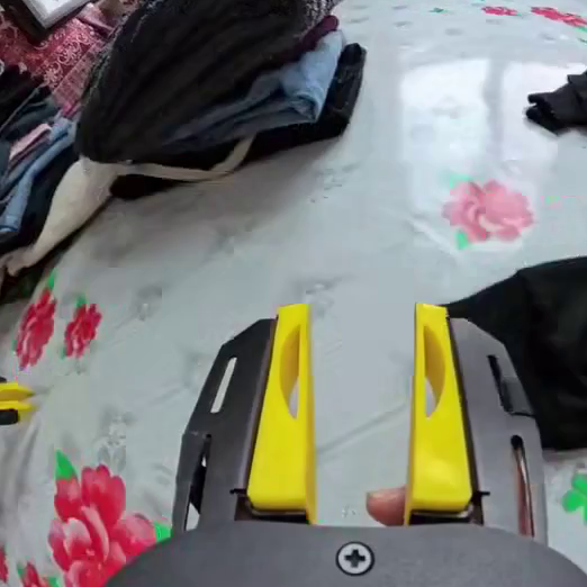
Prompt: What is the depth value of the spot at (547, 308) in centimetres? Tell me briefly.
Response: 15.4 cm, roughly.

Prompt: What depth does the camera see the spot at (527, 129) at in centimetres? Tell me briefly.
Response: Around 25.7 cm.

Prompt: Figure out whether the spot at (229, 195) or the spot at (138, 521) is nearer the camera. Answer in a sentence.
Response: I'd say the spot at (138, 521).

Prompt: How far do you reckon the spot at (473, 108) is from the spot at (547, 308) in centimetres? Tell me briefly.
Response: Looks like 27.4 cm.

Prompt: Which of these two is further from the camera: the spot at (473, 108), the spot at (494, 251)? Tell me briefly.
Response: Looks like the spot at (473, 108).

